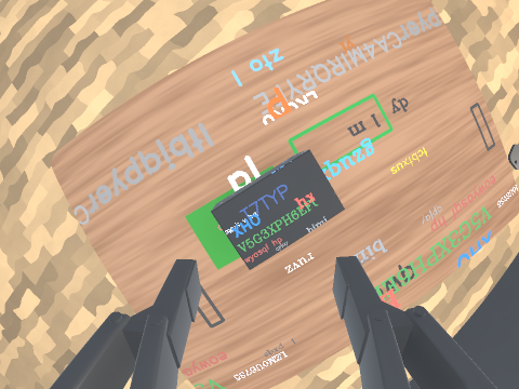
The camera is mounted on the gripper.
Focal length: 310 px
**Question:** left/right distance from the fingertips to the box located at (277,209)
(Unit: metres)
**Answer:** 0.007 m right

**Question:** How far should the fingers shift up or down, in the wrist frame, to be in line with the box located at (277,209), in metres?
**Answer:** 0.007 m up

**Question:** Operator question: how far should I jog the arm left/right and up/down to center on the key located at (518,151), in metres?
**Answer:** 0.261 m right, 0.030 m up

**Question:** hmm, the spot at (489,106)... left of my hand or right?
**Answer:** right

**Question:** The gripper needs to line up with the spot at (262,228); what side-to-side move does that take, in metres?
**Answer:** 0.002 m left

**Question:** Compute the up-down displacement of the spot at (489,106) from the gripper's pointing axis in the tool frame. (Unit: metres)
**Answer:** 0.071 m up

